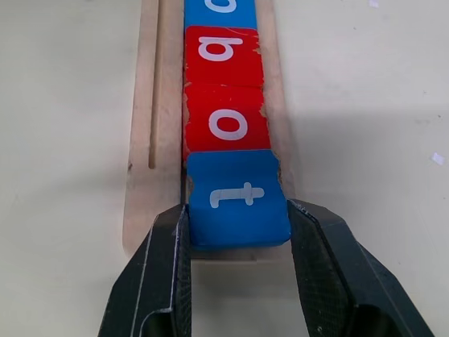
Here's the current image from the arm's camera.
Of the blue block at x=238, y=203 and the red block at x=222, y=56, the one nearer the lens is the blue block.
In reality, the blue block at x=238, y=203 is 29 millimetres wide.
